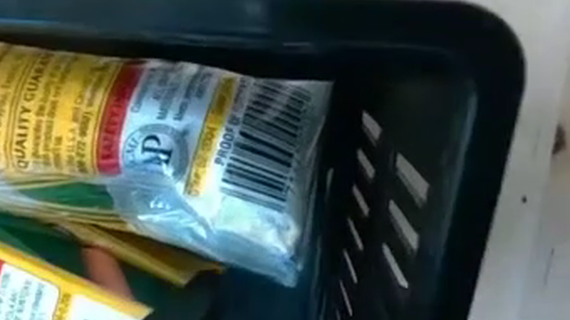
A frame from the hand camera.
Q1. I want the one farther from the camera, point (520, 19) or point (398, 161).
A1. point (520, 19)

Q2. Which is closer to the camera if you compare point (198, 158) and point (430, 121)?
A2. point (430, 121)

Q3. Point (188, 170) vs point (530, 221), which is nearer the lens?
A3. point (188, 170)

